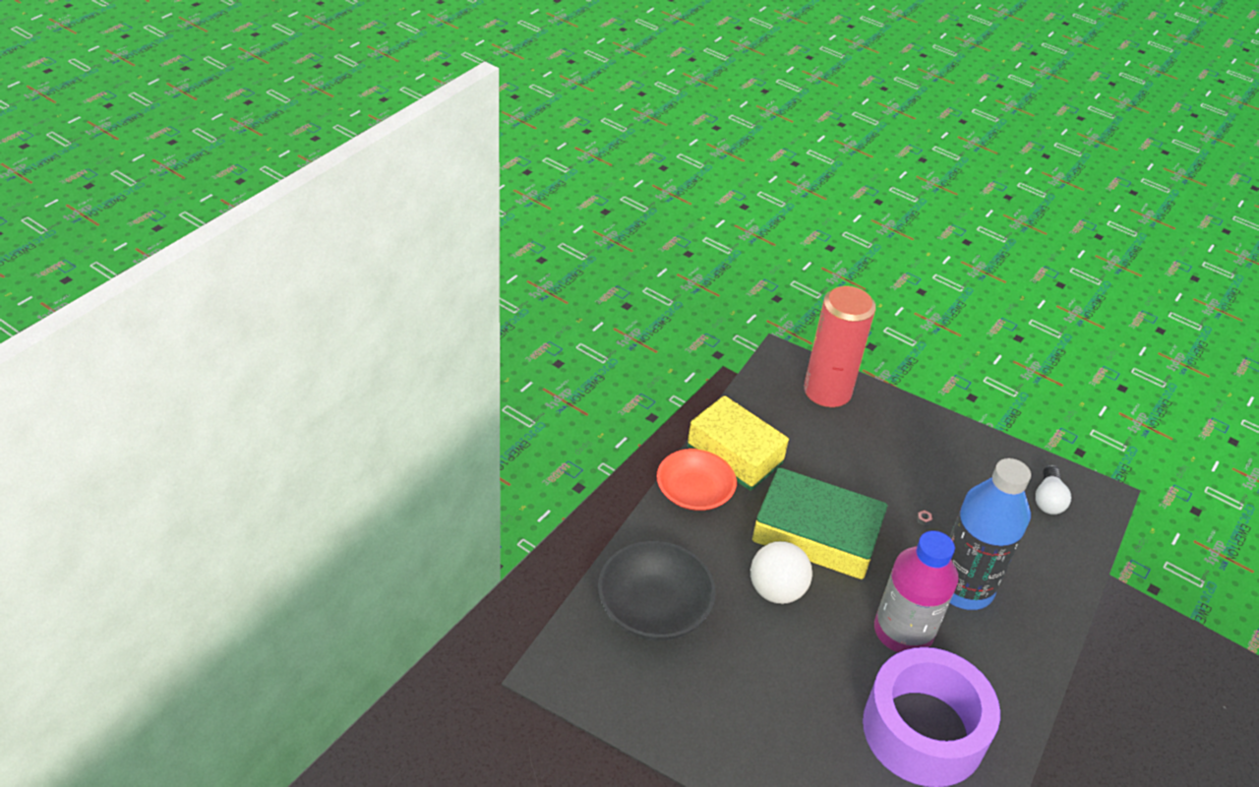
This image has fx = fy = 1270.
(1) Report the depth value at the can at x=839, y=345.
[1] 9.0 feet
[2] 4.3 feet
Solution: 2
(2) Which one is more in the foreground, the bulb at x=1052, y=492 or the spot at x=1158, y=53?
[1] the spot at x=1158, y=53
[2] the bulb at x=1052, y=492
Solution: 2
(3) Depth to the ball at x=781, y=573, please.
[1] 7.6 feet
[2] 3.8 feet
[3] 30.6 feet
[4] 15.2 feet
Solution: 2
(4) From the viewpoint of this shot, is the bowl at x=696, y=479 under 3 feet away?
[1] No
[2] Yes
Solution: 1
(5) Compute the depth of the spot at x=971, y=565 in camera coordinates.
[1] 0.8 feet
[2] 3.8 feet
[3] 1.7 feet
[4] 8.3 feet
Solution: 2
